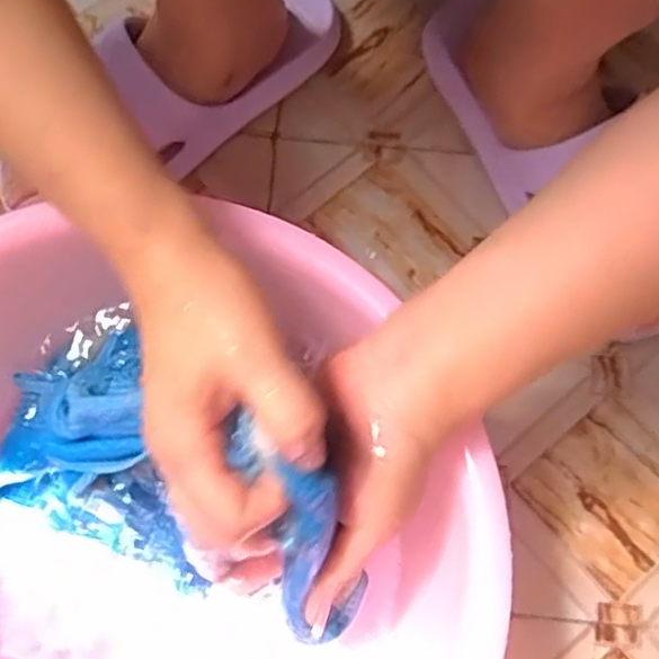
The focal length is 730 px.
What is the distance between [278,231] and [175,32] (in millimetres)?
161

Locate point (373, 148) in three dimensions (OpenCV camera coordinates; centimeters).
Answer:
(2.7, -12.3, 52.0)

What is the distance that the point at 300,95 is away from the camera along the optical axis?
0.53 metres

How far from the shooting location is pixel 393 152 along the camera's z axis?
520mm

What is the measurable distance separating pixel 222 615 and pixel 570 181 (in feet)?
0.88

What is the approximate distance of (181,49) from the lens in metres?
0.44

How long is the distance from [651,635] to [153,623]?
28.6 cm

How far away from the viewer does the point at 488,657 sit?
0.32 meters

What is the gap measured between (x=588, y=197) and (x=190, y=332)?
6.32 inches

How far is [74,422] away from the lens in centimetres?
37.4

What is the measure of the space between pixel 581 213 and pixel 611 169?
19 mm

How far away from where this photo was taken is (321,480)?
282 millimetres

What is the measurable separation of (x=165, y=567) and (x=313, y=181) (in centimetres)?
27.1

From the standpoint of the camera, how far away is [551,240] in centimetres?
30.0

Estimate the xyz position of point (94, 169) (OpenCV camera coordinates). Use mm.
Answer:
(-89, -59, 271)

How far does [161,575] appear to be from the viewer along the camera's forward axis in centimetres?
38.4

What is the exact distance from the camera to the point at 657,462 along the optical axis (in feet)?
1.55

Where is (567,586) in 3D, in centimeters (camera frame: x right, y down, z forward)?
(13.6, 15.0, 43.3)
